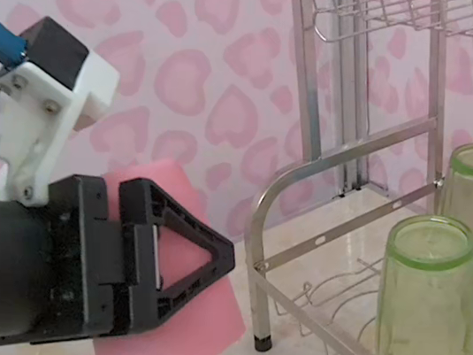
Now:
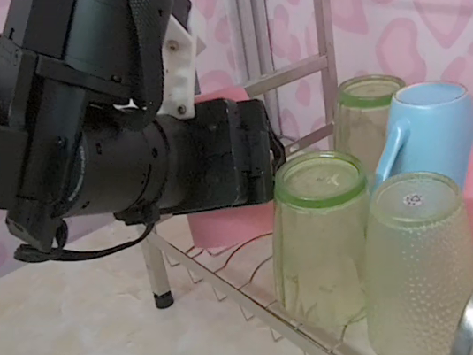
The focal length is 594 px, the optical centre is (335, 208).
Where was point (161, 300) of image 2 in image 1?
[260, 343]
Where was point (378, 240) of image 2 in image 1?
out of view
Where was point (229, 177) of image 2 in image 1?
moved
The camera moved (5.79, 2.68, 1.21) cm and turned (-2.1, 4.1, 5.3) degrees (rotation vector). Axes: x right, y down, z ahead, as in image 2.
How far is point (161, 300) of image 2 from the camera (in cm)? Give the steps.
In image 1: (260, 343)
Lens distortion: small, but non-square pixels can throw off triangulation
Depth by eye ≈ 52.4 cm
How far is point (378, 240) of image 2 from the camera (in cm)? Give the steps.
In image 1: out of view, so can't triangulate
Depth by eye ≈ 35.0 cm
